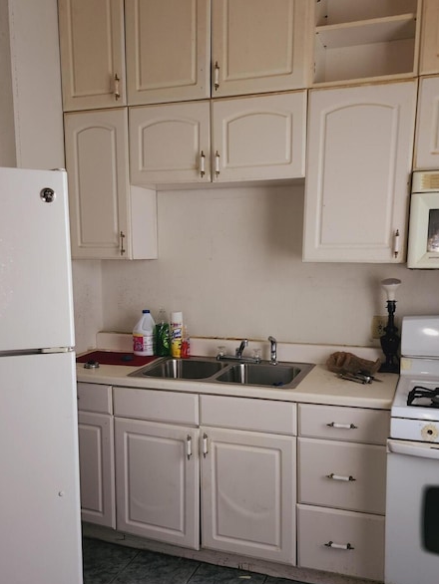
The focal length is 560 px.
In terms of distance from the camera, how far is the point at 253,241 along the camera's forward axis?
2.85 metres

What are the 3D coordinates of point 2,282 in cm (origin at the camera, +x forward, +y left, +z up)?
(138, 53, 2)

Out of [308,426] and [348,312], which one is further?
[348,312]

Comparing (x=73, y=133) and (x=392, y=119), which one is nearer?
(x=392, y=119)

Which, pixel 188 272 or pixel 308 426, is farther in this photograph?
pixel 188 272

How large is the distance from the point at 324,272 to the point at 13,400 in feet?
5.69

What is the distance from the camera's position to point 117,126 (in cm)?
269

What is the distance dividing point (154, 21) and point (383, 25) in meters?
0.98

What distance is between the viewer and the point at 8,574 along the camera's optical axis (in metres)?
1.38

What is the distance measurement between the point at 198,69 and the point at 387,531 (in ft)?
6.71

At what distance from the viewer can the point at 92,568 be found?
2.43m

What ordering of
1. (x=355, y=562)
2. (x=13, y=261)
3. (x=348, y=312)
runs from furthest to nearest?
1. (x=348, y=312)
2. (x=355, y=562)
3. (x=13, y=261)

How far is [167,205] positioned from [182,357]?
800 mm

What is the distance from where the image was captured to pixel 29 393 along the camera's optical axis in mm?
1409

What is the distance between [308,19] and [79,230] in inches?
53.9

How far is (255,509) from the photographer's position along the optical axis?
232 cm

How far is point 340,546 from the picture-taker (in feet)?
7.16

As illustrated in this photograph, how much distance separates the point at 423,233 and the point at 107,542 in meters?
2.03

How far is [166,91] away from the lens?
2.60m

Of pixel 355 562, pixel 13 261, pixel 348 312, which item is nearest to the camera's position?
pixel 13 261

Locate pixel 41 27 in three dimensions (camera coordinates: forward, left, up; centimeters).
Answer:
(264, 80, 118)

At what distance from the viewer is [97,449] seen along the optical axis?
8.41 ft

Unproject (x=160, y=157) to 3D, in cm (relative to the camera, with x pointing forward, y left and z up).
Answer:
(264, 27, 61)
